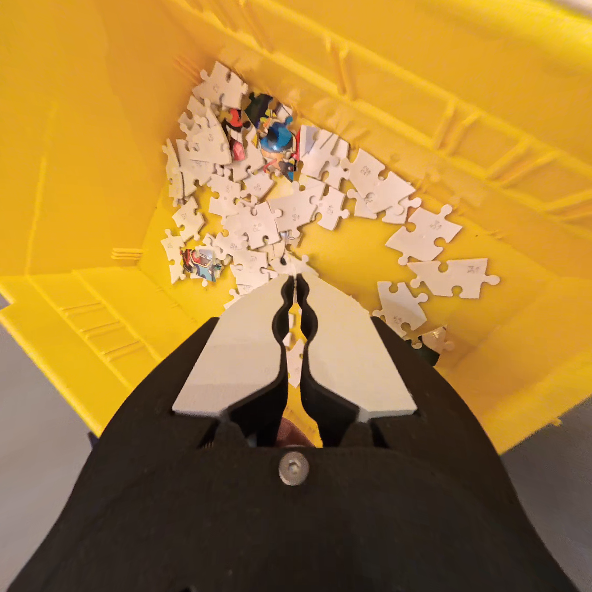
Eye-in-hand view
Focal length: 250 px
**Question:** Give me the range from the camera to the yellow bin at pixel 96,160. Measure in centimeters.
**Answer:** I'd estimate 17.0 cm.

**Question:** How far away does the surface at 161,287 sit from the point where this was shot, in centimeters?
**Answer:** Estimated at 23.7 cm.

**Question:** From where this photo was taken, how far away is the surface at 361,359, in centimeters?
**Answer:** About 7.7 cm.

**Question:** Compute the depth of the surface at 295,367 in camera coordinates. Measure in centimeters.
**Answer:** About 19.5 cm from the camera.

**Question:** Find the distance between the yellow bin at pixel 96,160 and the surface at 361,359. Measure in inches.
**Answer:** About 8.4 in apart.

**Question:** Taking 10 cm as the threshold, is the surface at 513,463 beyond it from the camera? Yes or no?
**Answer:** Yes.

